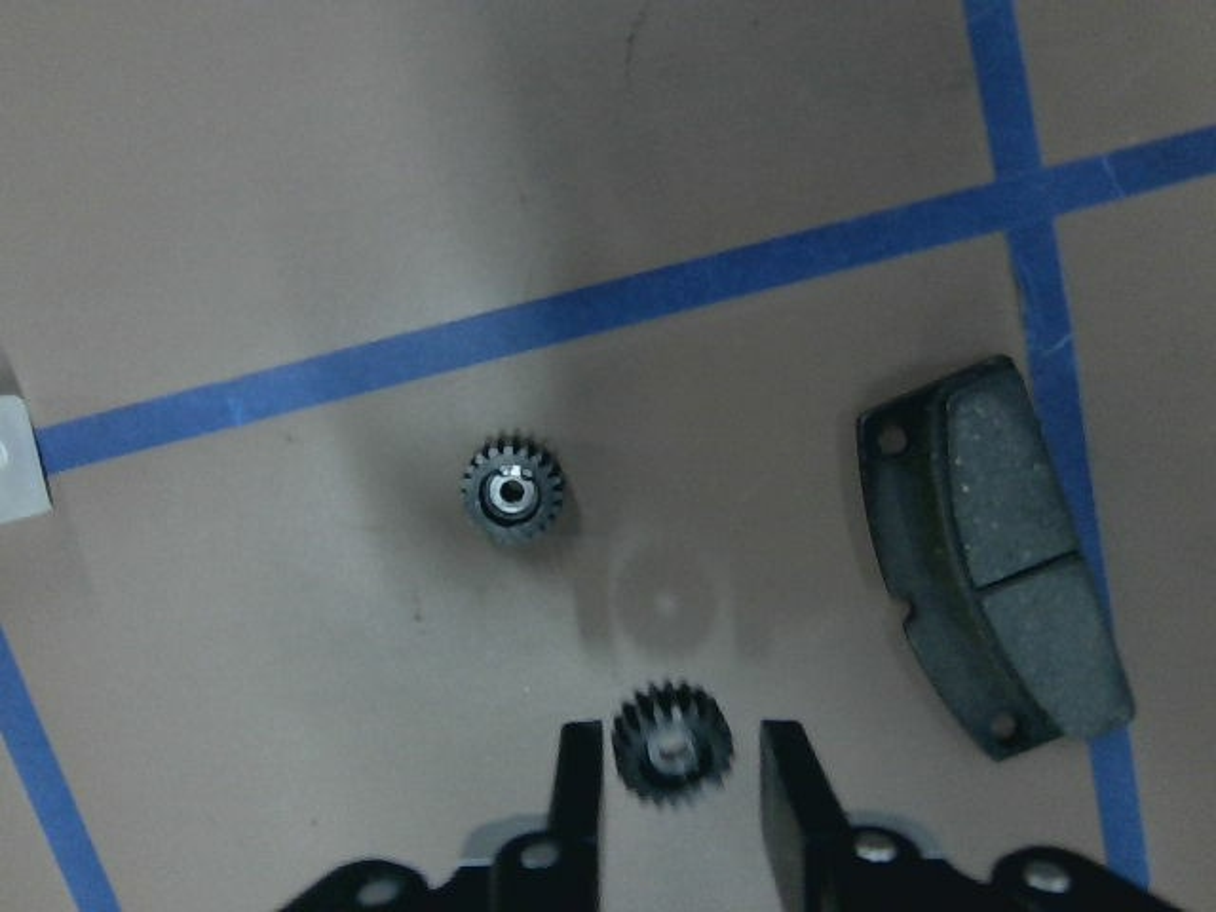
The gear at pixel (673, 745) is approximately 2cm in width.
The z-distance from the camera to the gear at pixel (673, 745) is 15cm.
